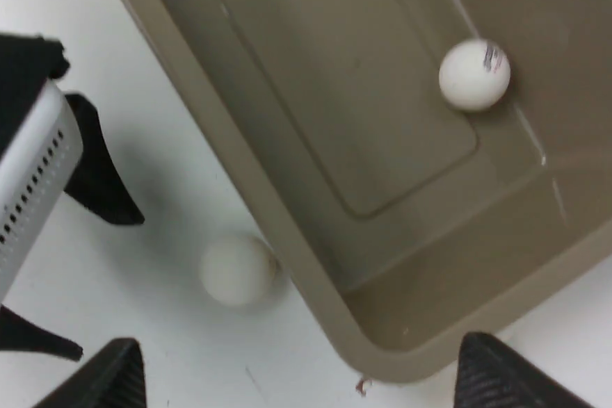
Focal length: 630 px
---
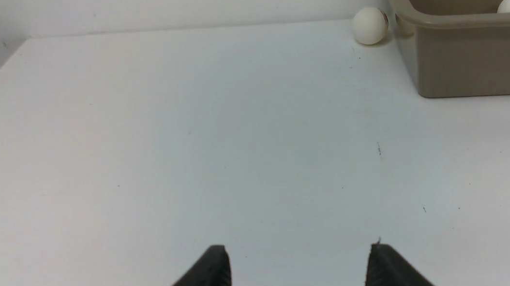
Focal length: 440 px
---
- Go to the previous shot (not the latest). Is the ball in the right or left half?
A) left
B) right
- B
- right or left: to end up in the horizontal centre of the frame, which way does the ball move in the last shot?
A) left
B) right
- A
